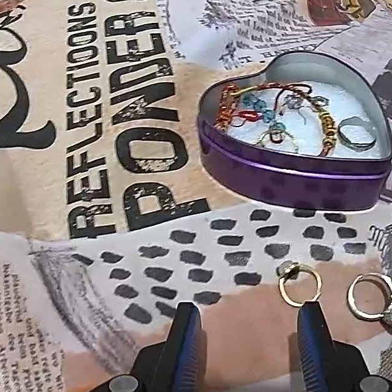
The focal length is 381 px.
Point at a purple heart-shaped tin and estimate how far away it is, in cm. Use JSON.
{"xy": [300, 179], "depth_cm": 17.6}
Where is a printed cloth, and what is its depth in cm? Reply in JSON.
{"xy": [78, 142], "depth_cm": 19.3}
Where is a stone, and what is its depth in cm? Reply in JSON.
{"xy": [377, 300], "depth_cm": 16.4}
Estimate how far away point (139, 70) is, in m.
0.23
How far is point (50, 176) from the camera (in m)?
0.18
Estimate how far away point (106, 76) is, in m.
0.22
